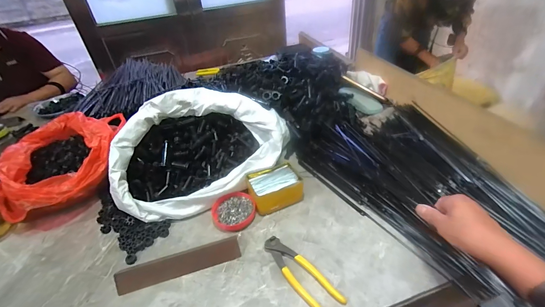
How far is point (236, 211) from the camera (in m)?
0.56
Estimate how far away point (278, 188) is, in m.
0.57
